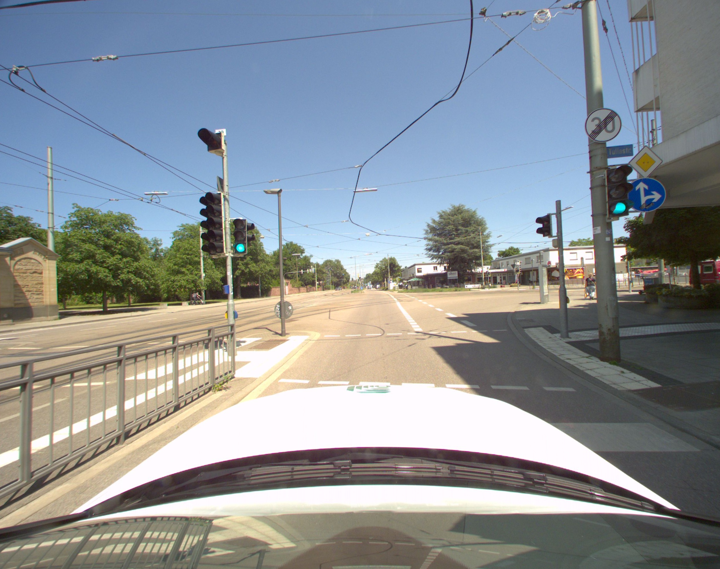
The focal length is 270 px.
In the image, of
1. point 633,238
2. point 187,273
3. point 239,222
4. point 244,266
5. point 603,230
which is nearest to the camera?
point 603,230

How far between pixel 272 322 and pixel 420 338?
7592mm

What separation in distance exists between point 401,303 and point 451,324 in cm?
1124

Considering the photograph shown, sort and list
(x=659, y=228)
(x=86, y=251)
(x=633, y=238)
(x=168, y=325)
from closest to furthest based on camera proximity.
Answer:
(x=659, y=228)
(x=633, y=238)
(x=168, y=325)
(x=86, y=251)

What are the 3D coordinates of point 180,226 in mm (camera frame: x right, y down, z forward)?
(-31112, -9425, 45308)

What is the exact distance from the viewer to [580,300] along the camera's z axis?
1580 cm

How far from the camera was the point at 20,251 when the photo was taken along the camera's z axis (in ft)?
55.6

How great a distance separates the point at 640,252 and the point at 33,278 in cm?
3376

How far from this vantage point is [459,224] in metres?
56.8

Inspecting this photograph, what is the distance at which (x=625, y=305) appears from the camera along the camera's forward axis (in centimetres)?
1173

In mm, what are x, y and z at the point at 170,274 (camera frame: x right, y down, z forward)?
(-24781, -1091, 34317)

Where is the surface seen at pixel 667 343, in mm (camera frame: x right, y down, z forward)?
(6156, 1214, 5486)

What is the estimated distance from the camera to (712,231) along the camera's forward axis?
32.0ft

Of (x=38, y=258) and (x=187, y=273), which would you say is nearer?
(x=38, y=258)

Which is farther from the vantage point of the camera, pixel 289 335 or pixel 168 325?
pixel 168 325

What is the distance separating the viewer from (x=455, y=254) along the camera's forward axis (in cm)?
6027

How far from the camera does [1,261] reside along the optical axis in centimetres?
1601

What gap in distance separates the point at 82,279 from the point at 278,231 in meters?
22.7

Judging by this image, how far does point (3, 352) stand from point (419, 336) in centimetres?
1208

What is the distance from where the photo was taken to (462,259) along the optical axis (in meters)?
59.4

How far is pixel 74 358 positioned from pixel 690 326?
1532 centimetres

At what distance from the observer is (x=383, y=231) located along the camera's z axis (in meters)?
34.4

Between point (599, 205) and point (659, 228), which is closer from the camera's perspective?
point (599, 205)
